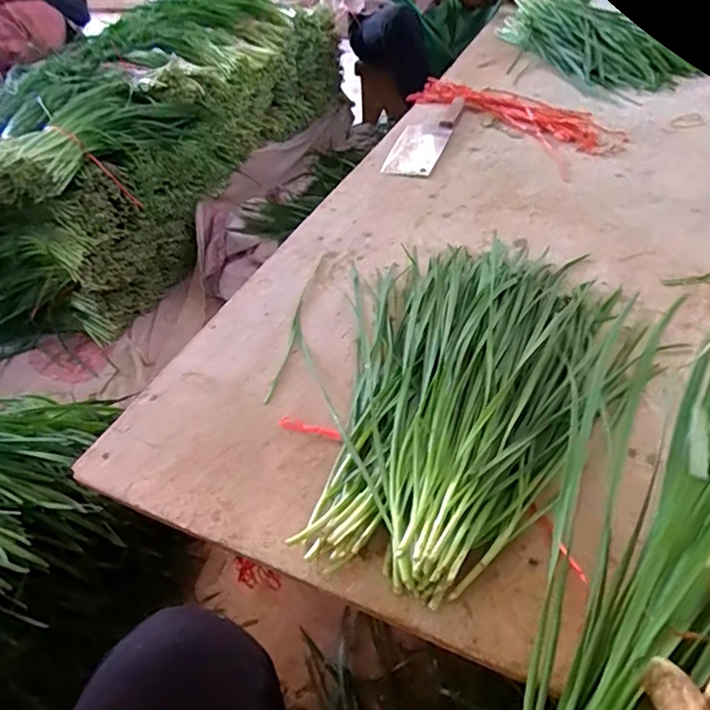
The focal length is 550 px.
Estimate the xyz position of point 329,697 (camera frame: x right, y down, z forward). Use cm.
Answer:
(-3.3, 44.3, 71.4)

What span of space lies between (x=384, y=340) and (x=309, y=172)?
3.800 feet

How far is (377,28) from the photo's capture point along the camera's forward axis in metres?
1.450

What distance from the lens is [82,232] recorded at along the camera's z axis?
1.092 metres

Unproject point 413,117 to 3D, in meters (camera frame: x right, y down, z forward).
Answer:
(0.113, -0.457, 1.062)

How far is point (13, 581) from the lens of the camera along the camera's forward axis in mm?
549

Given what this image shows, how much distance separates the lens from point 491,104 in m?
1.037

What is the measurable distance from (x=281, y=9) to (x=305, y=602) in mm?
1413

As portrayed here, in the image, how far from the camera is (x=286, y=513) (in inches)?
19.12

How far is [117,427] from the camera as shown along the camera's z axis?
566 mm

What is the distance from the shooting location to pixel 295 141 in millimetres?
1556

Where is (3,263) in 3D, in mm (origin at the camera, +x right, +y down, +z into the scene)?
(-774, -200, 1214)

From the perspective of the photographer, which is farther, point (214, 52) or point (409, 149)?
point (214, 52)

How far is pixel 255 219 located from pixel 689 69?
0.945 metres

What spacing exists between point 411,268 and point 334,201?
0.215 meters

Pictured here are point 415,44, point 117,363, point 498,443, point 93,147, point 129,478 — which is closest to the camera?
point 498,443

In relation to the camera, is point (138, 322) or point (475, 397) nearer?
point (475, 397)

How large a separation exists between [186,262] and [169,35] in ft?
1.751

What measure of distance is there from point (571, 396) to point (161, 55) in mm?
1233

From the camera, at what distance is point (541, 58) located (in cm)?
116.9

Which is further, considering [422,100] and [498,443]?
[422,100]

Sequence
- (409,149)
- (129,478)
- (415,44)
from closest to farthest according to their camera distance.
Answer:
(129,478), (409,149), (415,44)

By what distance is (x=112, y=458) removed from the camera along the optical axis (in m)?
0.543
